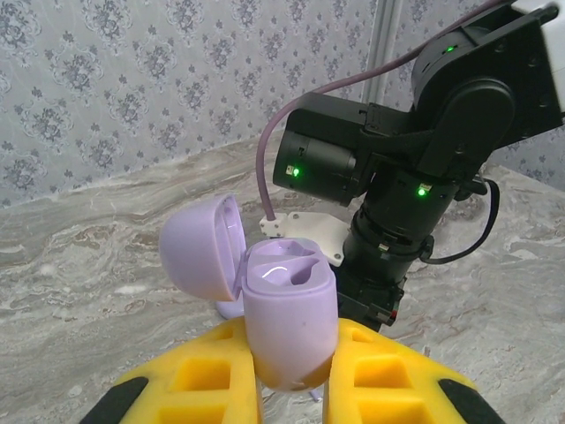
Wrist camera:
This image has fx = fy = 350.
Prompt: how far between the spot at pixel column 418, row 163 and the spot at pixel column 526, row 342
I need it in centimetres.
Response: Roughly 28.1 centimeters.

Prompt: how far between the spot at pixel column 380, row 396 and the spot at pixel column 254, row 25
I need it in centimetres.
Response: Roughly 68.5 centimeters.

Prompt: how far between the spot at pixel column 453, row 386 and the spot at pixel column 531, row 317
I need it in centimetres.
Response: Roughly 41.5 centimeters.

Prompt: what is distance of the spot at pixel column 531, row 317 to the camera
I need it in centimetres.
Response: Looks like 38.2 centimeters.

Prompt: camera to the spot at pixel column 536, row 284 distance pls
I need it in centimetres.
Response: It's roughly 42.2 centimeters from the lens.

